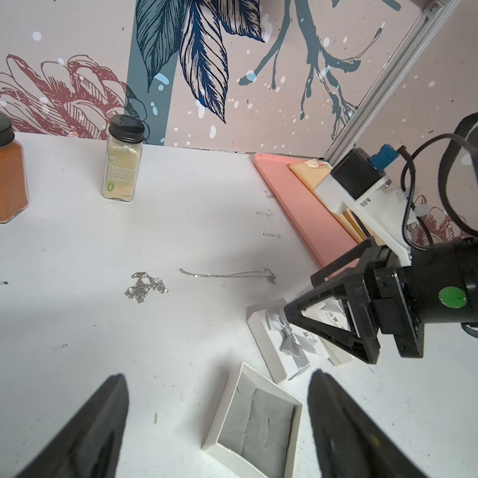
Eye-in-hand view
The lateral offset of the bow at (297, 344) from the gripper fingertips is 3.6 inches to the right.
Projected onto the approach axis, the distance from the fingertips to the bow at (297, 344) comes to 6.3 inches.
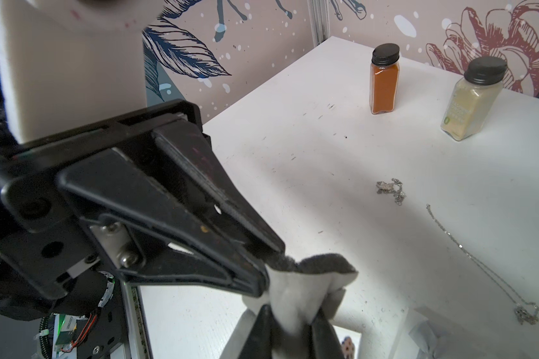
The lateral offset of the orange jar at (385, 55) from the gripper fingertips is 6.0 inches to the right.
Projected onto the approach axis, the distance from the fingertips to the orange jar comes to 13.8 inches.
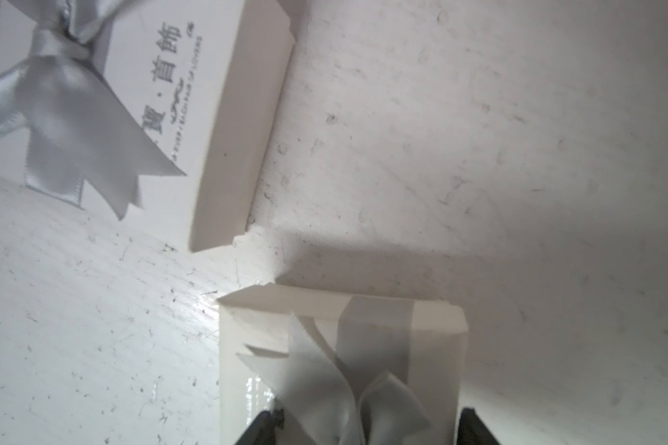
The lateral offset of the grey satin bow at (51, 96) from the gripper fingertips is 3.4 inches to the left.
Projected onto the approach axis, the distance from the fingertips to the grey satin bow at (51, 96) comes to 1.2 inches.
